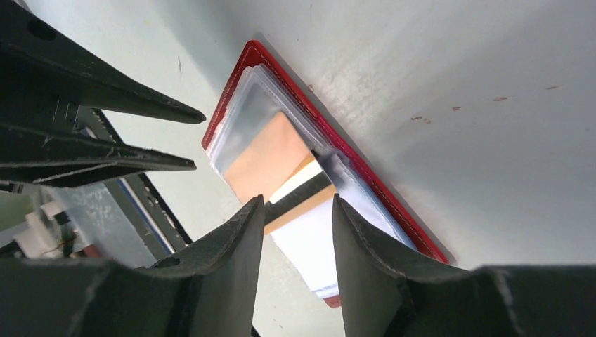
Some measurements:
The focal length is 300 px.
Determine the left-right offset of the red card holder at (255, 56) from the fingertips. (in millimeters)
About 24 mm left, I think.

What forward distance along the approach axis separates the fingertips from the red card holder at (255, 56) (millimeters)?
Approximately 76 mm.

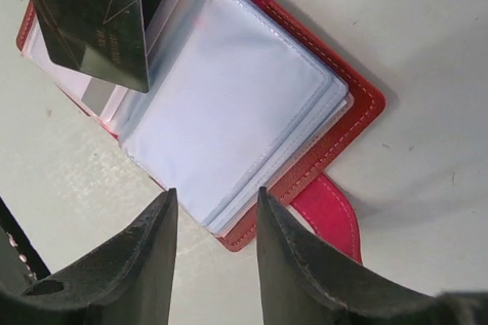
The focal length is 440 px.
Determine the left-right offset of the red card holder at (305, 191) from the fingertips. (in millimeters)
About 38 mm right, I think.

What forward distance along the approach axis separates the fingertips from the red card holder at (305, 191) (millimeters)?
Approximately 23 mm.

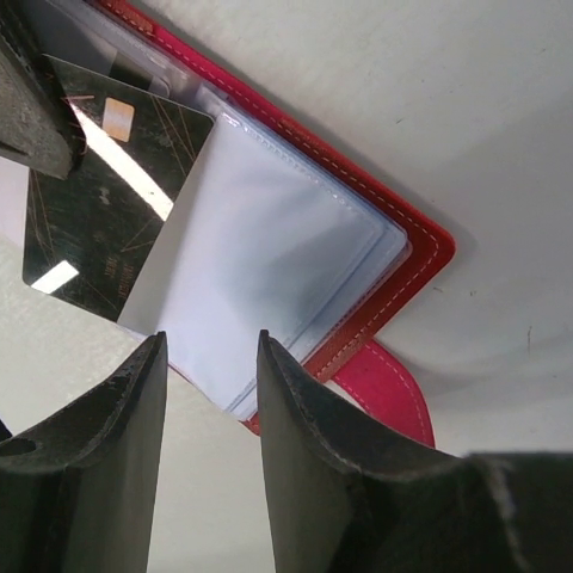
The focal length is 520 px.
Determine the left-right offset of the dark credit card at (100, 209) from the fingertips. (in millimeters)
About 35 mm left, I think.

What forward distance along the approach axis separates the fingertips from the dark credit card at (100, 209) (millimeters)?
Approximately 41 mm.

